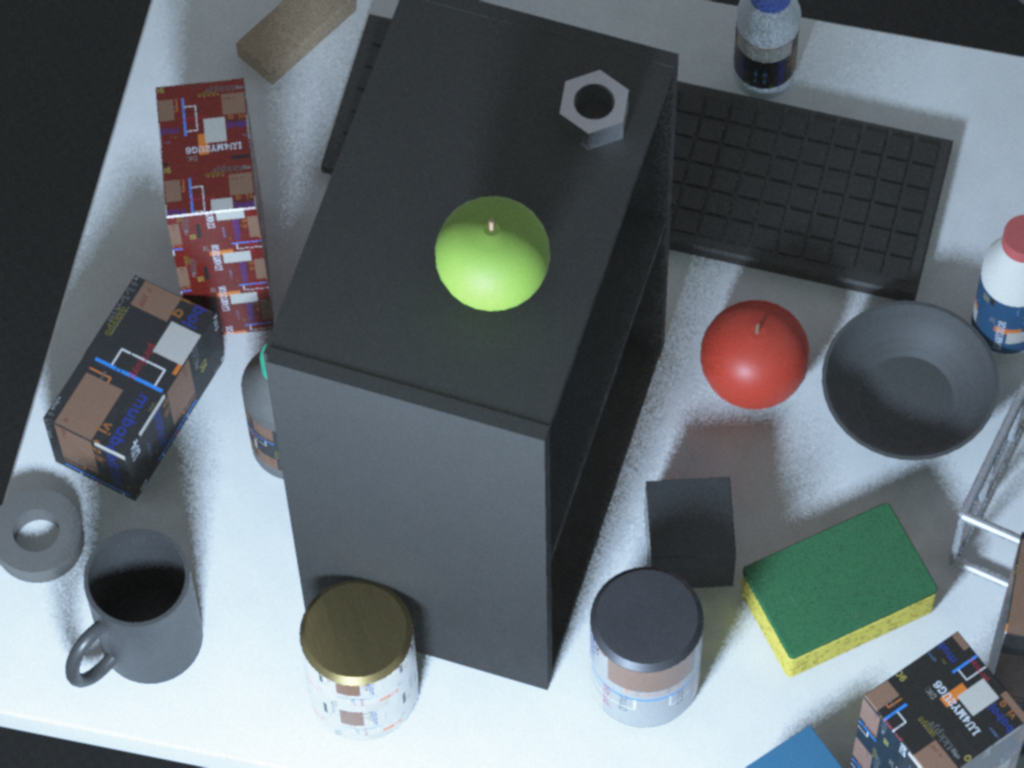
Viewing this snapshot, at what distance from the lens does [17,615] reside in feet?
8.685

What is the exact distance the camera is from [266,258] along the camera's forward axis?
2.712 metres

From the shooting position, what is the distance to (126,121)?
110.71 inches

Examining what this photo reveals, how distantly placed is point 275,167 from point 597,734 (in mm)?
490

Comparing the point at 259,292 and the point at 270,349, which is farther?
the point at 259,292

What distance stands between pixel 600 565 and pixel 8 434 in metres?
1.144

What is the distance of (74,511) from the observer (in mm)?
2659

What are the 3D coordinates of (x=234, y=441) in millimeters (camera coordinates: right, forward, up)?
(-193, 2701, -40)

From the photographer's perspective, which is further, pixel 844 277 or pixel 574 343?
pixel 844 277

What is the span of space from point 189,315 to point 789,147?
45.1cm

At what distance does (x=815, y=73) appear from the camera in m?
2.822

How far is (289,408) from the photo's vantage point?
7.644 feet

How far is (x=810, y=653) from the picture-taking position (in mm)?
2593

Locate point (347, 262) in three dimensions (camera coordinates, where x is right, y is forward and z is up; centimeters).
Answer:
(-9.8, 230.8, 7.2)

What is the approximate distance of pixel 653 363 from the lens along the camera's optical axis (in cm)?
271.2

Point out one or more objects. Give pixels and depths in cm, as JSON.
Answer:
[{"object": "can", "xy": [359, 659], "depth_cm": 251.2}]

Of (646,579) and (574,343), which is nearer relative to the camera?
(574,343)

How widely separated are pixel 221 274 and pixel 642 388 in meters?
0.303
